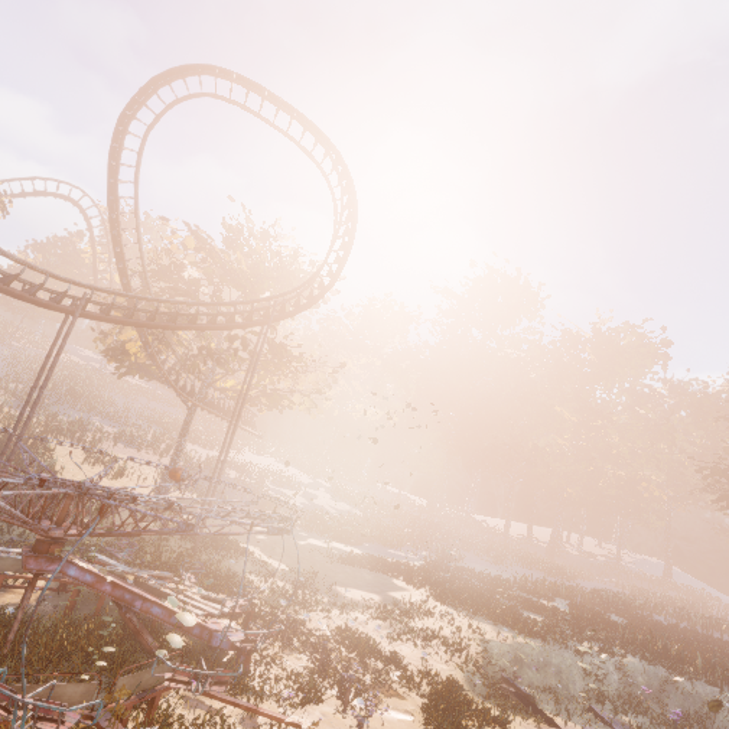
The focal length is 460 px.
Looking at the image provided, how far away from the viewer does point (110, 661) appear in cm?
1038

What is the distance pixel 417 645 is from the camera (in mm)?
16094

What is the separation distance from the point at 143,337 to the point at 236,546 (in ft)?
46.5

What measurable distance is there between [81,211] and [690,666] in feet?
195

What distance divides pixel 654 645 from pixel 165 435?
43.3m

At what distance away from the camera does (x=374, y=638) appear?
1540cm

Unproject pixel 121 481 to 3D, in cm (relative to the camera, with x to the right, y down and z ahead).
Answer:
(-1605, 774, 3118)

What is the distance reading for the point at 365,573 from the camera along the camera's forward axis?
25.0 metres

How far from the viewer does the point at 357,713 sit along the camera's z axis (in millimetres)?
10818

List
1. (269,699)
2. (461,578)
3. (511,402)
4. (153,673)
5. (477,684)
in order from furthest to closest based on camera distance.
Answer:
(511,402)
(461,578)
(477,684)
(269,699)
(153,673)

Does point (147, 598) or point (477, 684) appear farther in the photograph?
point (477, 684)

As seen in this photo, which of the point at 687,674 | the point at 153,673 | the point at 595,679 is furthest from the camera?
the point at 687,674

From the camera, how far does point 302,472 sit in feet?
194

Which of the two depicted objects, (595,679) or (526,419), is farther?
(526,419)

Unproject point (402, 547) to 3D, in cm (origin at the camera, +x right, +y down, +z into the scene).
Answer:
(340, 1634, 4162)

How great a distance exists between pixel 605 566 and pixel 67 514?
83.7 m

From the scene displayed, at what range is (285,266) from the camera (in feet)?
110

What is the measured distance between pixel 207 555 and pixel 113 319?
10.7 metres

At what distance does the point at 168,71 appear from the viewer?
23278 mm

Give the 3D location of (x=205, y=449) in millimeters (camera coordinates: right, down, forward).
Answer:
(-17525, 9407, 51792)

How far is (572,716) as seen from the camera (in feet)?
47.2

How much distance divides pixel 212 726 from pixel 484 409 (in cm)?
5771
